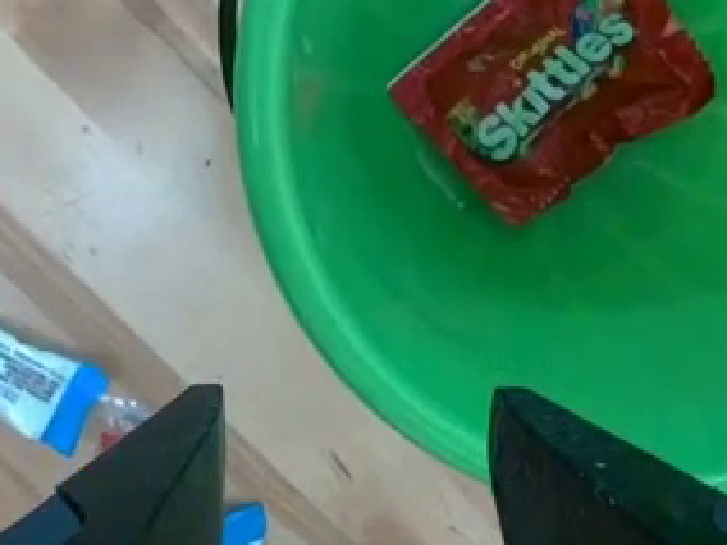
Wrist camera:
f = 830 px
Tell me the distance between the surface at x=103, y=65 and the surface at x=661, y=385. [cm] 20.1 cm.
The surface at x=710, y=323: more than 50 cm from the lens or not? No.
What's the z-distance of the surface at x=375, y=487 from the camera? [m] 0.314 m.
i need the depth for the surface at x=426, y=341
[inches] 7.4 in.
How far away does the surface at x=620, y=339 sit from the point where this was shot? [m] 0.235 m.
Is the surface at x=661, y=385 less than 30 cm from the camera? Yes.
